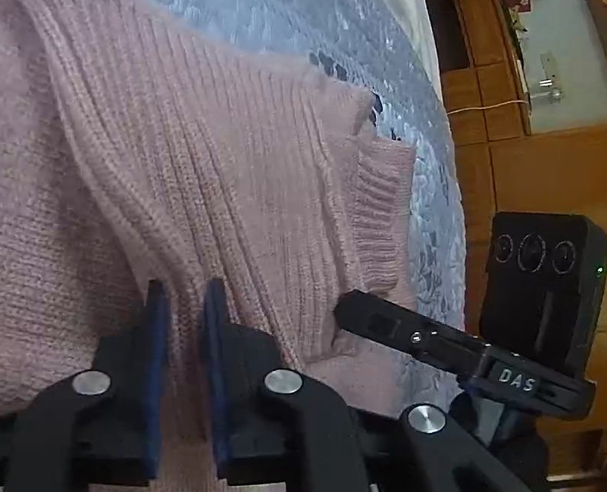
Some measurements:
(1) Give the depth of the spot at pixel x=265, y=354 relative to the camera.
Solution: Around 10.0cm
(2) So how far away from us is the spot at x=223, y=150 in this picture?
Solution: Around 16.1cm
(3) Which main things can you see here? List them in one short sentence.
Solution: I can see a pink knitted garment, a pale blue-grey patterned bedcover, black gripper parts, a black camera-like device and brown wooden furniture.
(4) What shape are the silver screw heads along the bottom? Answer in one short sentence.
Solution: The silver screw heads are round.
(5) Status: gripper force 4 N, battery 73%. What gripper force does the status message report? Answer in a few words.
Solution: 4 N
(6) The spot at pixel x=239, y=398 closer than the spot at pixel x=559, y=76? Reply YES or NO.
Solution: YES
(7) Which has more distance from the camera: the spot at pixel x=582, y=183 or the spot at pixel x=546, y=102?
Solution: The spot at pixel x=546, y=102
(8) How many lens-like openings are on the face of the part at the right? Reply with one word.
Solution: Three
